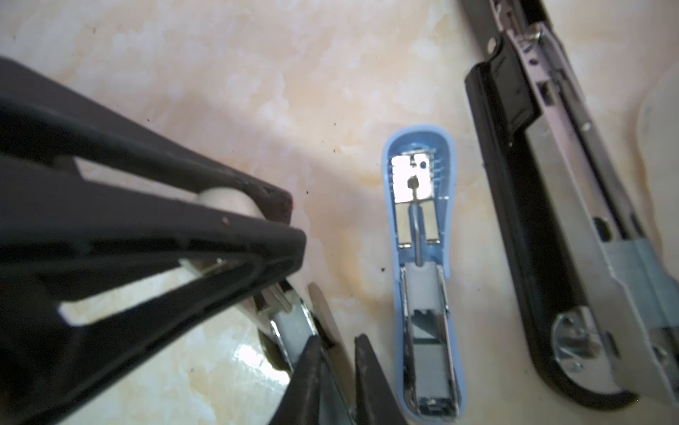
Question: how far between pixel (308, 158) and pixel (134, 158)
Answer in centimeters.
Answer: 9.0

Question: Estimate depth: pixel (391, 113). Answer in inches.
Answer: 5.5

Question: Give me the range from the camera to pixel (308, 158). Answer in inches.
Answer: 5.6

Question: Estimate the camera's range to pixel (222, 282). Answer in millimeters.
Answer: 67

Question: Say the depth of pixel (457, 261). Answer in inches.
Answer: 4.6

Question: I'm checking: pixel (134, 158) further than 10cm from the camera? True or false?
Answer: false

